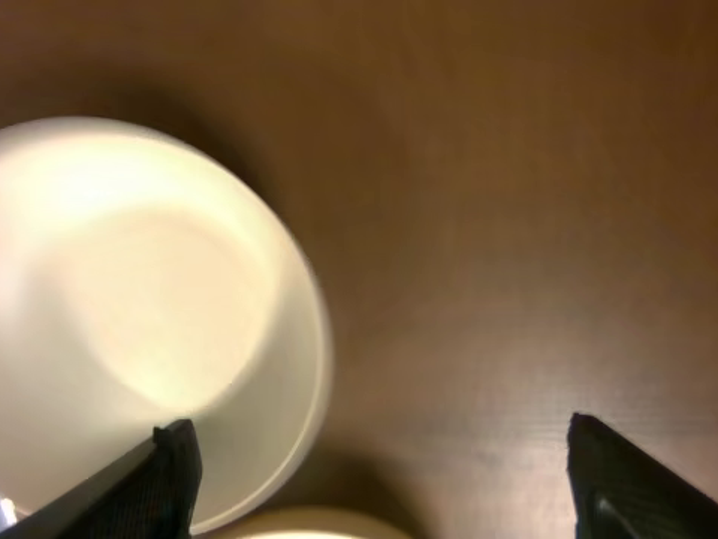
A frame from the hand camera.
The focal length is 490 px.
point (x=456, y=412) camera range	27.6 centimeters
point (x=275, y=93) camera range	24.8 centimeters
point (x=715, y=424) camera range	27.2 centimeters
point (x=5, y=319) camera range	25.8 centimeters
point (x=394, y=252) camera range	26.1 centimeters
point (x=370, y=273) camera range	26.3 centimeters
